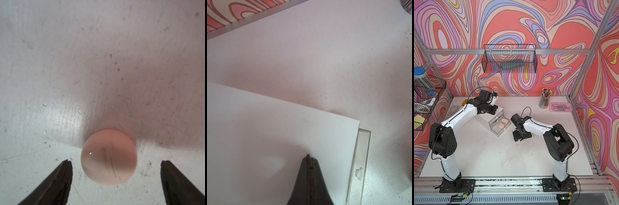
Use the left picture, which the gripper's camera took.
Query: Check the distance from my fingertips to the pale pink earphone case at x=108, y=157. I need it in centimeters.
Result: 1.3 centimeters
